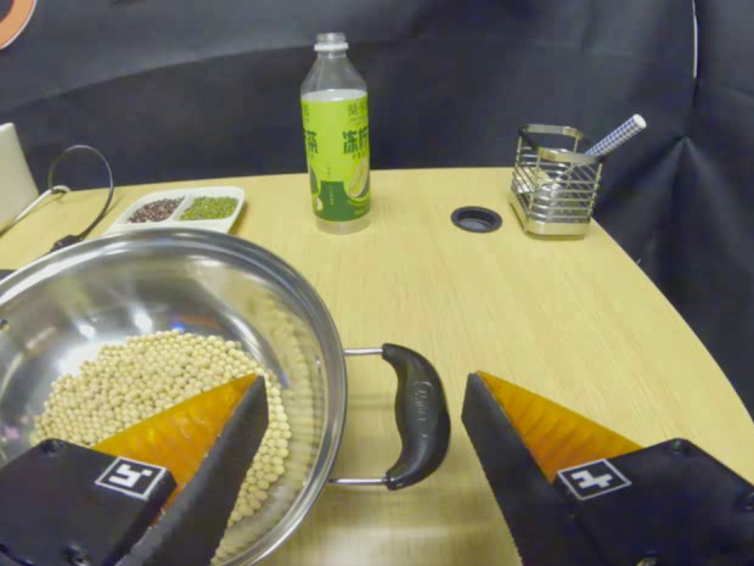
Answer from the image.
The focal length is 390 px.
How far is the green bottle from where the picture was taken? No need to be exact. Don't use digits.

three hundred twenty-seven millimetres

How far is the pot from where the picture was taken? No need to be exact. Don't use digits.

two hundred fifty-two millimetres

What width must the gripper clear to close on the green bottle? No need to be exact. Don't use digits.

fifty-nine millimetres

